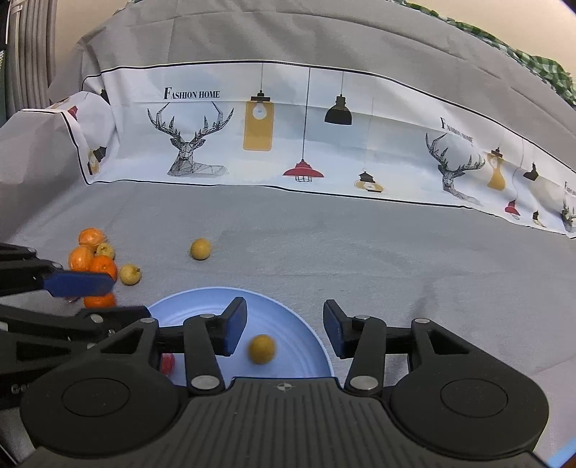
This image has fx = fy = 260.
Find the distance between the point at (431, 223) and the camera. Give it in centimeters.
45.8cm

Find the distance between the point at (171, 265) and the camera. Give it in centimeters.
32.5cm

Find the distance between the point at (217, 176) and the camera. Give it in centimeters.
50.7cm

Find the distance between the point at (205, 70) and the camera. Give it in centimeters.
48.3cm

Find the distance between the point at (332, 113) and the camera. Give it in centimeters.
51.9cm

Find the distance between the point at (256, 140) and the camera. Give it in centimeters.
55.4cm

